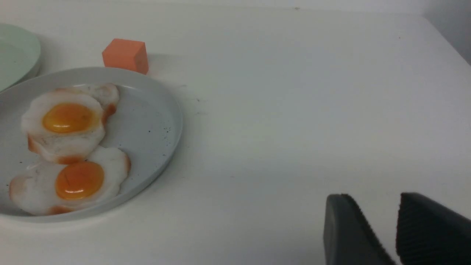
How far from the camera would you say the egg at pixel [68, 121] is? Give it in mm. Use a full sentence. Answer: The egg at pixel [68, 121] has a depth from the camera of 302 millimetres.
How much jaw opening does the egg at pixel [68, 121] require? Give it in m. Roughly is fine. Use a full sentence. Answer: To fit around the egg at pixel [68, 121], the fingers should spread 0.07 metres.
